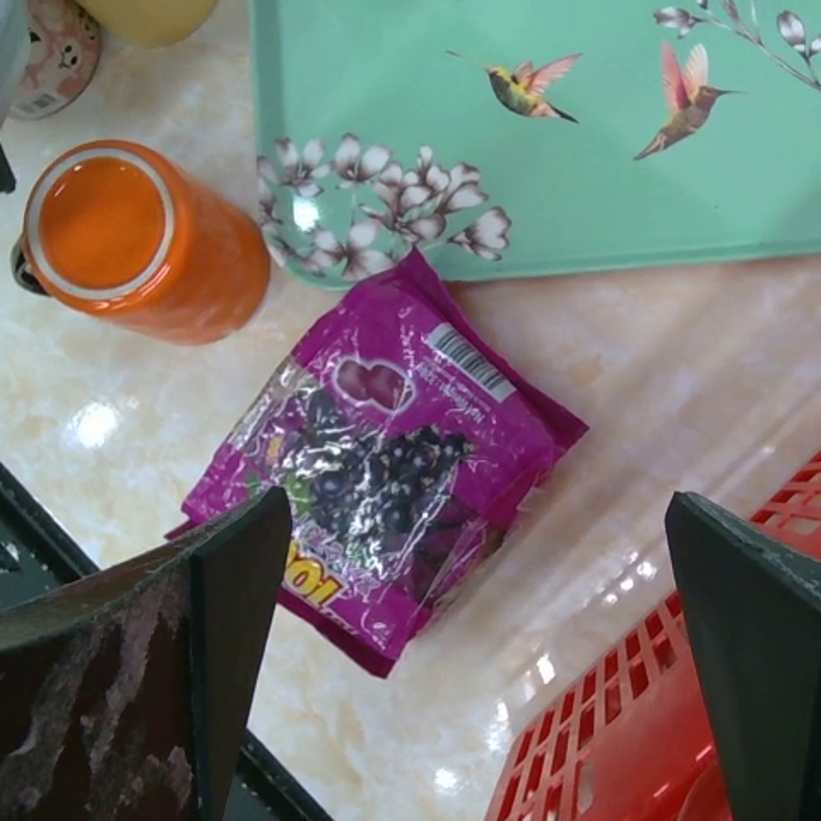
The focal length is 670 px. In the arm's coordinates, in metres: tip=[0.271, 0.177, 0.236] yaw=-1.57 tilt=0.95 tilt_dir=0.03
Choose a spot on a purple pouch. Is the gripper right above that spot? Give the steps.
Purple pouch: pixel (406, 443)
Where the gripper would land: (498, 486)
Error right in the image ≈ -0.043 m
Error up in the image ≈ 0.019 m
Image right, in the arm's axes = (cos(yaw), sin(yaw)) = (cos(-1.57), sin(-1.57)) = (0.001, -1.000)
Image up, in the arm's axes = (-sin(yaw), cos(yaw)) = (1.000, 0.001)
Move = error right × image right + error up × image up = -0.043 × (0.001, -1.000) + 0.019 × (1.000, 0.001) = (0.019, 0.043) m
Target = tip + move = (0.271, 0.177) + (0.019, 0.043) = (0.290, 0.220) m
Distance to move = √(0.019² + 0.043²) = 0.047 m
Lined up (within 0.02 m)? 0.047 ≥ 0.02, so no
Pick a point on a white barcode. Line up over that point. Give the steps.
White barcode: pixel (445, 341)
Where the gripper would land: (498, 486)
Error right in the image ≈ -0.025 m
Error up in the image ≈ 0.067 m
Image right, in the arm's axes = (cos(yaw), sin(yaw)) = (cos(-1.57), sin(-1.57)) = (0.001, -1.000)
Image up, in the arm's axes = (-sin(yaw), cos(yaw)) = (1.000, 0.001)
Move = error right × image right + error up × image up = -0.025 × (0.001, -1.000) + 0.067 × (1.000, 0.001) = (0.067, 0.025) m
Target = tip + move = (0.271, 0.177) + (0.067, 0.025) = (0.338, 0.202) m
Distance to move = √(0.067² + 0.025²) = 0.072 m
Lined up before moving (within 0.02 m)? 0.072 ≥ 0.02, so no
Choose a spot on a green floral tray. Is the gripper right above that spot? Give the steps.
Green floral tray: pixel (517, 137)
Where the gripper would land: (498, 486)
Error right in the image ≈ 0.007 m
Error up in the image ≈ 0.193 m
Image right, in the arm's axes = (cos(yaw), sin(yaw)) = (cos(-1.57), sin(-1.57)) = (0.001, -1.000)
Image up, in the arm's axes = (-sin(yaw), cos(yaw)) = (1.000, 0.001)
Move = error right × image right + error up × image up = 0.007 × (0.001, -1.000) + 0.193 × (1.000, 0.001) = (0.193, -0.007) m
Target = tip + move = (0.271, 0.177) + (0.193, -0.007) = (0.464, 0.170) m
Distance to move = √(0.193² + (-0.007)²) = 0.193 m
Lined up (within 0.02 m)? 0.193 ≥ 0.02, so no
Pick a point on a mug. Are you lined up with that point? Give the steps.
Mug: pixel (129, 240)
Where the gripper would land: (498, 486)
Error right in the image ≈ -0.167 m
Error up in the image ≈ 0.109 m
Image right, in the arm's axes = (cos(yaw), sin(yaw)) = (cos(-1.57), sin(-1.57)) = (0.001, -1.000)
Image up, in the arm's axes = (-sin(yaw), cos(yaw)) = (1.000, 0.001)
Move = error right × image right + error up × image up = -0.167 × (0.001, -1.000) + 0.109 × (1.000, 0.001) = (0.109, 0.167) m
Target = tip + move = (0.271, 0.177) + (0.109, 0.167) = (0.380, 0.344) m
Distance to move = √(0.109² + 0.167²) = 0.199 m
Lined up (within 0.02 m)? 0.199 ≥ 0.02, so no
